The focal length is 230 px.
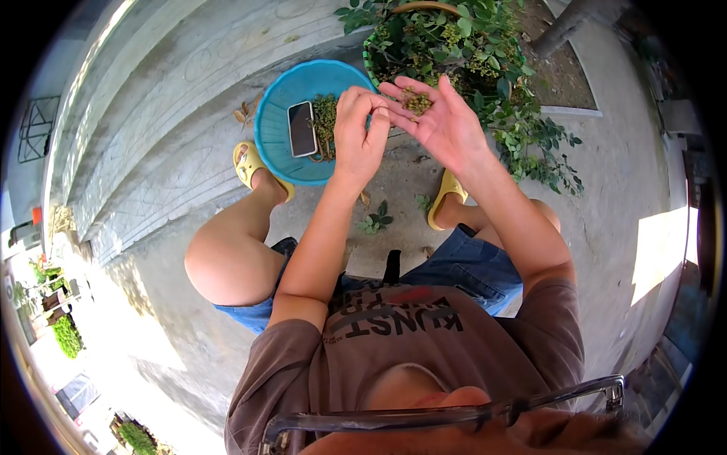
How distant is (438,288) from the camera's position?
36.8 centimetres

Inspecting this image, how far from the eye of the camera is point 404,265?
87.8cm

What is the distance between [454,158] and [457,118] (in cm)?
5.1

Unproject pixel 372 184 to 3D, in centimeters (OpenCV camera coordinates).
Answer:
(5.1, -19.0, 83.0)

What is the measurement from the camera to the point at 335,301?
1.341ft

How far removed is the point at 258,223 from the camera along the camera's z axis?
0.444 m

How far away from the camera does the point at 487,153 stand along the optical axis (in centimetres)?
23.2

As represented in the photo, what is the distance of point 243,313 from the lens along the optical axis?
0.335m

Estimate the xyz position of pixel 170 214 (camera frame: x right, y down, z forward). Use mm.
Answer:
(-830, -100, 778)

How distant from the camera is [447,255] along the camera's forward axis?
46.6 cm

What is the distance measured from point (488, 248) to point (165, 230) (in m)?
1.453

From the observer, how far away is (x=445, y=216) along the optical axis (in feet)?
2.362

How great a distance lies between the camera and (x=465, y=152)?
24.4 centimetres

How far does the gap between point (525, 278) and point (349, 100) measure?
1.164 feet

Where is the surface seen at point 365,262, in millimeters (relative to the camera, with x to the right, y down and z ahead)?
(25, 97, 892)

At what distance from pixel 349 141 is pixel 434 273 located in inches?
13.24

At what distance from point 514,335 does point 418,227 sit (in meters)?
0.643

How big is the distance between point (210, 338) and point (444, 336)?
144.5 centimetres
